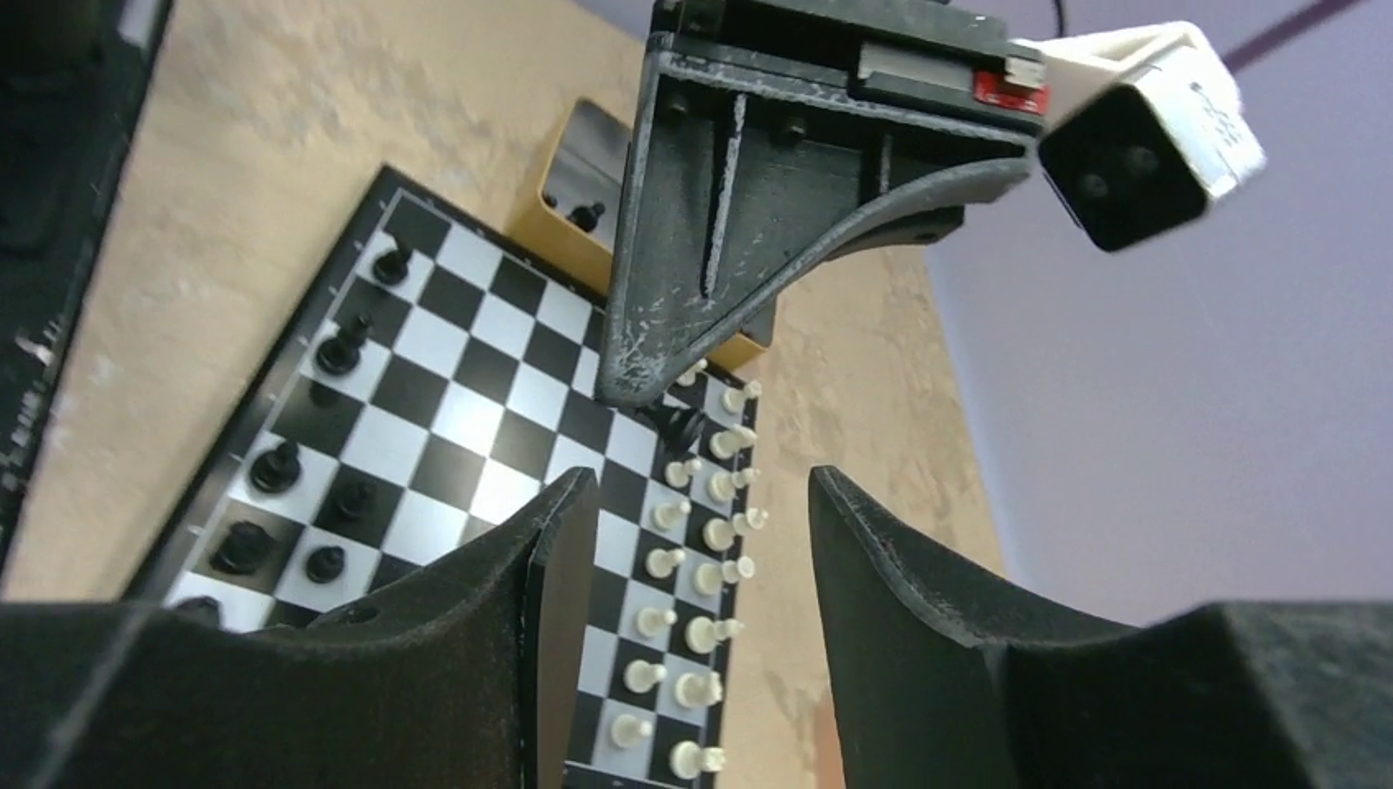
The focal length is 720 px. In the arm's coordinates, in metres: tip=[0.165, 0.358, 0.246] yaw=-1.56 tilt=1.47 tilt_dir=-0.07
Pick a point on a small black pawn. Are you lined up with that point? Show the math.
Small black pawn: at (273, 475)
Where the gripper would land if lowered straight down: (368, 662)
Offset right in the picture: about -0.060 m
Offset up in the picture: about 0.062 m
Picture right, in the arm's axes = (cos(yaw), sin(yaw)) = (cos(-1.56), sin(-1.56)) = (0.011, -1.000)
Picture up, in the arm's axes = (-sin(yaw), cos(yaw)) = (1.000, 0.011)
Move = offset right * picture right + offset up * picture up = -0.060 * (0.011, -1.000) + 0.062 * (1.000, 0.011) = (0.061, 0.061) m
New position = tip + move = (0.165, 0.358) + (0.061, 0.061) = (0.226, 0.419) m
Distance to move = sqrt(0.061^2 + 0.061^2) = 0.086 m
Lined up (within 0.02 m)? 0.086 >= 0.02, so no
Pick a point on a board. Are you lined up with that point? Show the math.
Board: at (462, 418)
Where the gripper would land if lowered straight down: (368, 662)
Offset right in the picture: about 0.012 m
Offset up in the picture: about 0.118 m
Picture right, in the arm's axes = (cos(yaw), sin(yaw)) = (cos(-1.56), sin(-1.56)) = (0.011, -1.000)
Picture up, in the arm's axes = (-sin(yaw), cos(yaw)) = (1.000, 0.011)
Move = offset right * picture right + offset up * picture up = 0.012 * (0.011, -1.000) + 0.118 * (1.000, 0.011) = (0.118, -0.011) m
New position = tip + move = (0.165, 0.358) + (0.118, -0.011) = (0.283, 0.347) m
Distance to move = sqrt(0.118^2 + (-0.011)^2) = 0.119 m
Lined up (within 0.02 m)? 0.119 >= 0.02, so no
